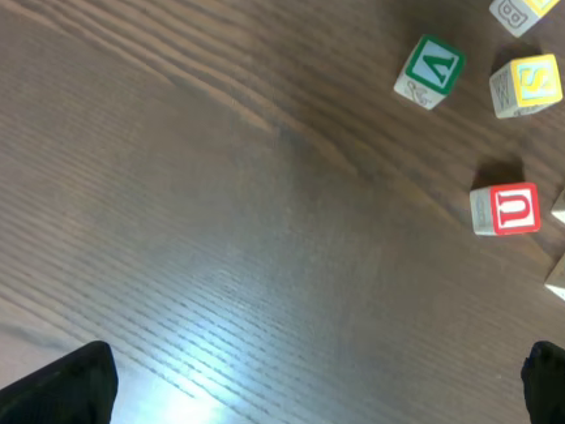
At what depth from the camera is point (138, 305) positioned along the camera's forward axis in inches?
11.27

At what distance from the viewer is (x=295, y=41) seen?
0.290 m

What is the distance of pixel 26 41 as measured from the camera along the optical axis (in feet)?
0.972

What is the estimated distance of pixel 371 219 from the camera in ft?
0.928

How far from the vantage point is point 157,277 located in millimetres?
287

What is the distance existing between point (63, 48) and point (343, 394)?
0.978 feet

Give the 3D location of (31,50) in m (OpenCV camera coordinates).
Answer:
(-0.166, -0.108, 0.296)

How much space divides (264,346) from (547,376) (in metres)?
0.218

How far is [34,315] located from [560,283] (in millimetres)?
344

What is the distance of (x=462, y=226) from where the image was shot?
28.0 centimetres

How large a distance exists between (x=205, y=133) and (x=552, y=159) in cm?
23.9

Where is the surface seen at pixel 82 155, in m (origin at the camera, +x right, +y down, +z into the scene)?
(-0.132, -0.037, 0.292)

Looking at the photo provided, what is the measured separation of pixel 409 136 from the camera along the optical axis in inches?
11.18

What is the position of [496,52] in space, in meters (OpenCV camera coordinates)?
(0.149, -0.111, 0.284)

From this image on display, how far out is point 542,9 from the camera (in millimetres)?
254

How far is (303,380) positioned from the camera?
11.04 inches

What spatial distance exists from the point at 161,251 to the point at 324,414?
15.4 cm

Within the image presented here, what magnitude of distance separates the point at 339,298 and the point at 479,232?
103 mm
